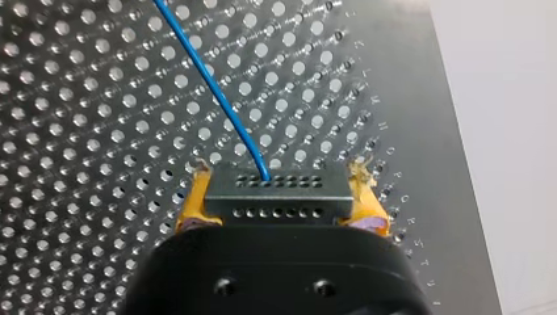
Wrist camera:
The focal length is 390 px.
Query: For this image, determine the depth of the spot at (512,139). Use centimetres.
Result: 32.8
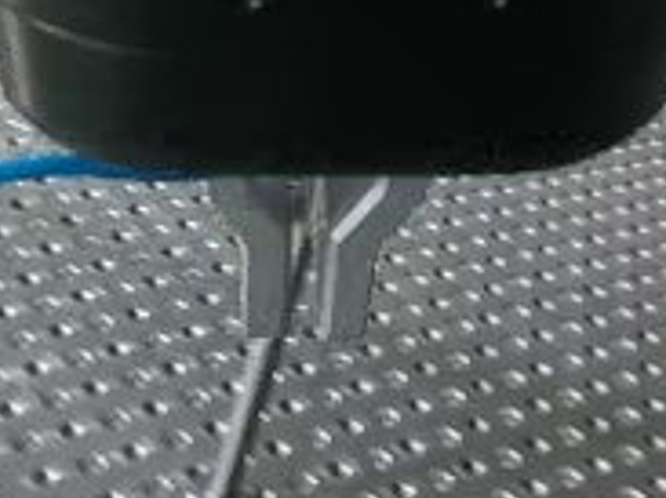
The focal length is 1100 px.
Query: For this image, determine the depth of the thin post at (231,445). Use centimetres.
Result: 29.9
